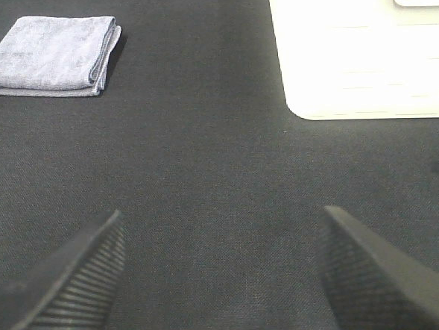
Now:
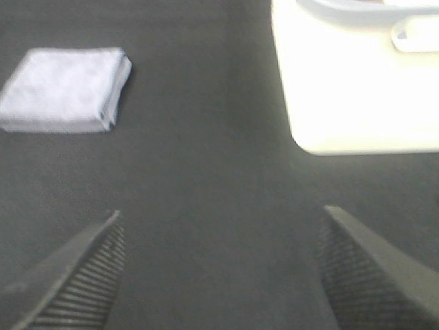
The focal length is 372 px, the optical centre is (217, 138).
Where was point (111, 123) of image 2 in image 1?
[100, 87]
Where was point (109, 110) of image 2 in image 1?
[98, 74]
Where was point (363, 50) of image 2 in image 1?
[361, 4]
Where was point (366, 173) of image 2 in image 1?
[360, 139]
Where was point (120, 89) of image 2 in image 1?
[109, 55]
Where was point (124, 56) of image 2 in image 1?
[114, 21]
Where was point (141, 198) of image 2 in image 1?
[130, 162]
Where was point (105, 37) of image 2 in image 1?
[94, 4]
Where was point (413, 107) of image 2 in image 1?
[410, 68]
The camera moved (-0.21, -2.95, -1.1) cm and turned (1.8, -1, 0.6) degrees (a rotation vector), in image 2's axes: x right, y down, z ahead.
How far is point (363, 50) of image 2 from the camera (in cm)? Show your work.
Same point in image 1: (361, 4)
Lens distortion: small
Corrected for the turn = (361, 4) rotated by (-1.8, 1, -0.6) degrees = (366, 15)
Disparity in y = 15 − 50 = -35 px
Pixels from centre = 15 − 138 = -123 px
Depth = (focal length × move down − pixels from centre × move ahead) / disparity = (372 × (-2.95) − (-123) × (-1.1)) / (-35) = (-1097.4 − 135.3) / (-35) = -1232.7 / (-35) = 35.2 cm
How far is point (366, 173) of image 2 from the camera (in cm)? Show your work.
Same point in image 1: (360, 139)
Lens distortion: small
Corrected for the turn = (360, 139) rotated by (-1.8, 1, -0.6) degrees = (368, 149)
Disparity in y = 149 − 173 = -24 px
Pixels from centre = 149 − 138 = 11 px
Depth = (focal length × move down − pixels from centre × move ahead) / disparity = (372 × (-2.95) − 11 × (-1.1)) / (-24) = (-1097.4 − (-12.1)) / (-24) = -1085.3 / (-24) = 45.2 cm
